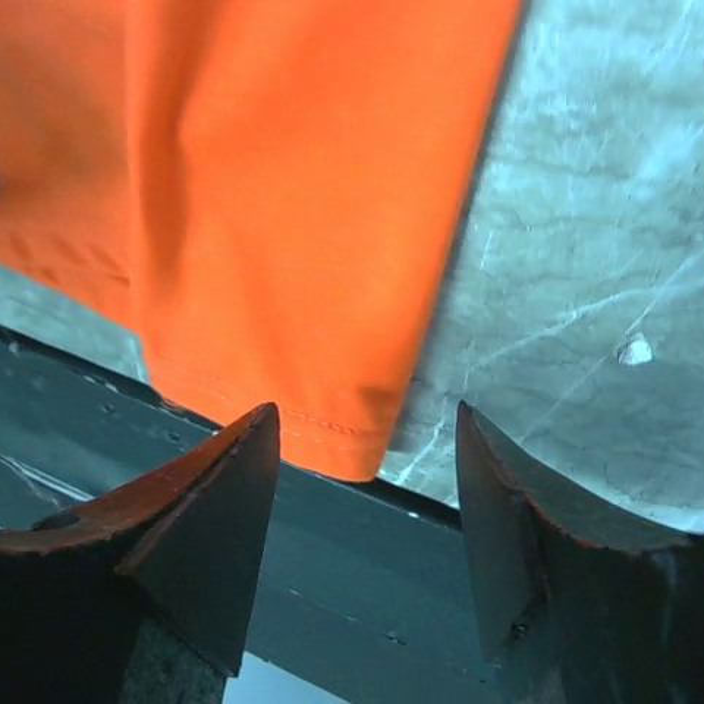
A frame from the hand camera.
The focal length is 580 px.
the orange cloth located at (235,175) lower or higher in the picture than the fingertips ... higher
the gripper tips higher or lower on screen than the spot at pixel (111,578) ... higher
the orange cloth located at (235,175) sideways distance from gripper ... left: 1.5 inches
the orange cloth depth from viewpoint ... 6.4 inches
